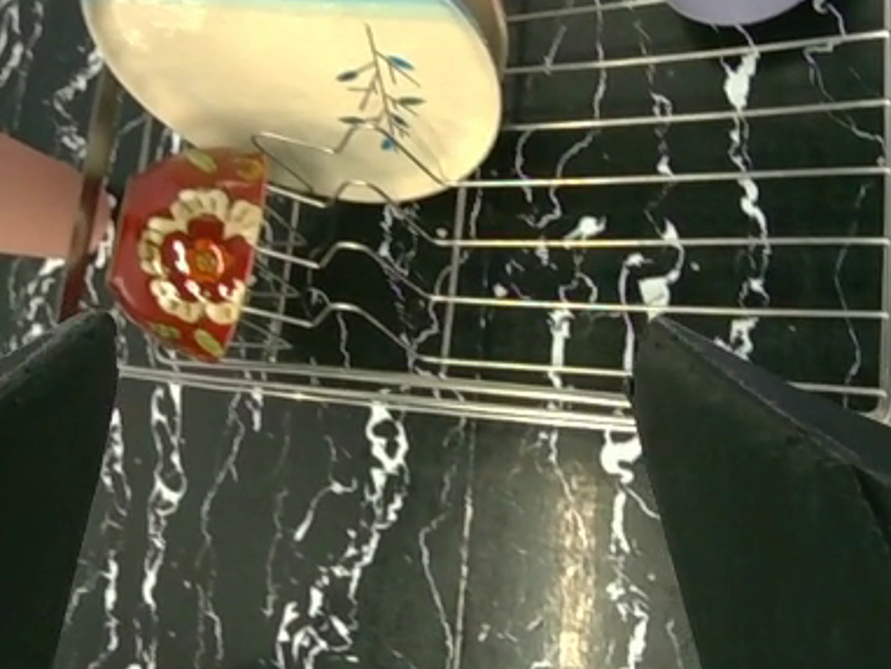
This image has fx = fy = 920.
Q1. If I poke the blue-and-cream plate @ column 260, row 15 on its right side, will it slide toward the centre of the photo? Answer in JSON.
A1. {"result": "no"}

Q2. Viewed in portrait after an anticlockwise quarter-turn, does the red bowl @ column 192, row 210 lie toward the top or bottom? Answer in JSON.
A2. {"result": "bottom"}

